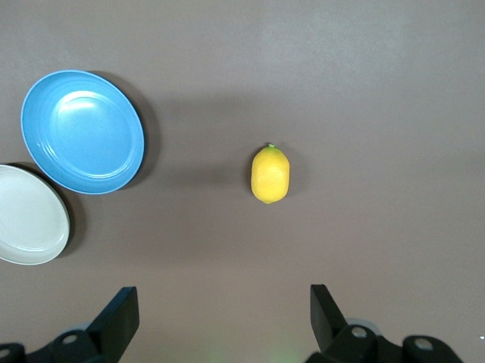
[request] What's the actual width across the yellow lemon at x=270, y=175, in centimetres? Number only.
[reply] 5.7
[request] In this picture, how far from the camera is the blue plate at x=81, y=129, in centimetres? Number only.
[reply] 47.5
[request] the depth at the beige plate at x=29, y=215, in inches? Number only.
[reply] 20.9
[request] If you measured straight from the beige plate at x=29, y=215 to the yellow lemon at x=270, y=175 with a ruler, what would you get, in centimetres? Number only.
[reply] 44.8
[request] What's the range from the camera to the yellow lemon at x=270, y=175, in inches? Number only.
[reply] 16.8
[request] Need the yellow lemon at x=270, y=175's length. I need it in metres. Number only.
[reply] 0.092
